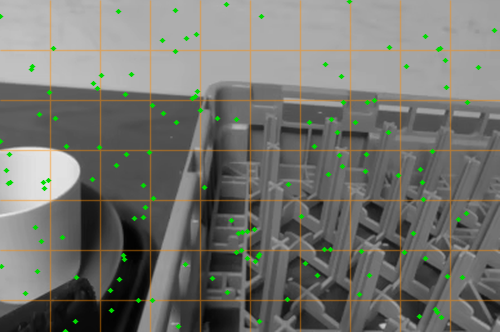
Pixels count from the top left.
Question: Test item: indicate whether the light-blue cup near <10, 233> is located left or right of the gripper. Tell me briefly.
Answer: Left!

